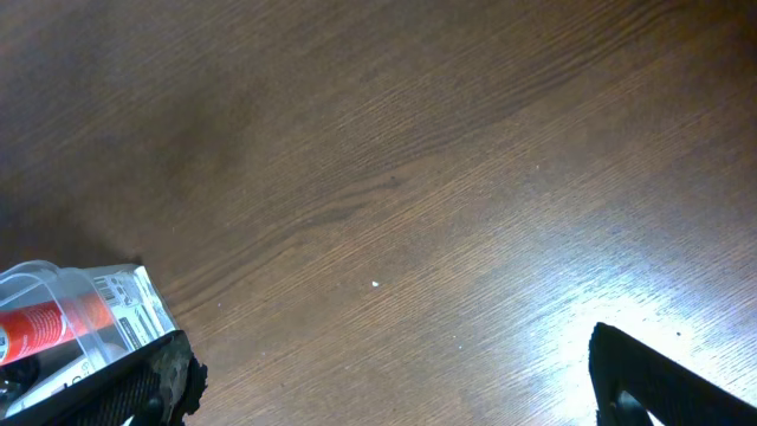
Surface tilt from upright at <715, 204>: 90°
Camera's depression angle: 88°
